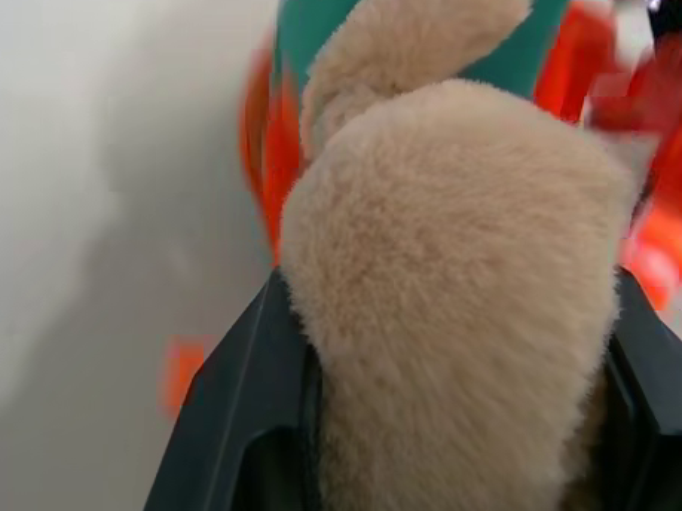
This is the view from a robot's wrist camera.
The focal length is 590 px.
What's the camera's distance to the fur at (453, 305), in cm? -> 6.0 cm.
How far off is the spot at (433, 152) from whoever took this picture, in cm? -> 6.5 cm.
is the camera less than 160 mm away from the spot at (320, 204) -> Yes.
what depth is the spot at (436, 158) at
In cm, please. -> 6.5 cm.
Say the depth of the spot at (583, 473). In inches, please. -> 2.5 in.
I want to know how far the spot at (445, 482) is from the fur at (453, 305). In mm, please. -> 18 mm.
